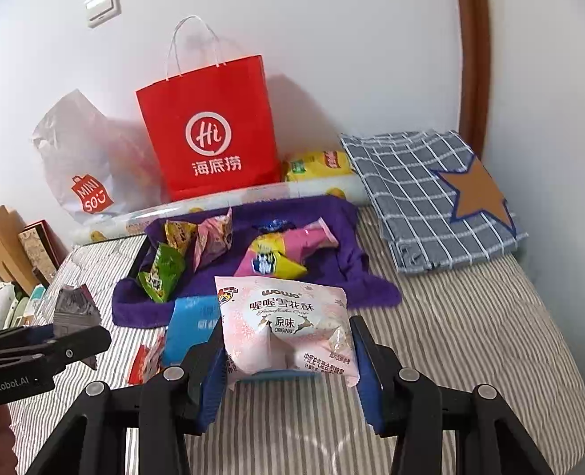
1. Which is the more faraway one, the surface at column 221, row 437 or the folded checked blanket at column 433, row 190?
The folded checked blanket at column 433, row 190
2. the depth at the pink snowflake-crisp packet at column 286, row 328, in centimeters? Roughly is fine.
9 centimeters
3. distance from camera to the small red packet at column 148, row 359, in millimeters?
219 millimeters
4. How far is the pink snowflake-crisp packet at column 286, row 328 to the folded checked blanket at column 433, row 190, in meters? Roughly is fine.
0.43 meters
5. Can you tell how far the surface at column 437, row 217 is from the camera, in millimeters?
387 millimeters
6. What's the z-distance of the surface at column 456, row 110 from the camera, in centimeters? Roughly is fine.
53 centimeters
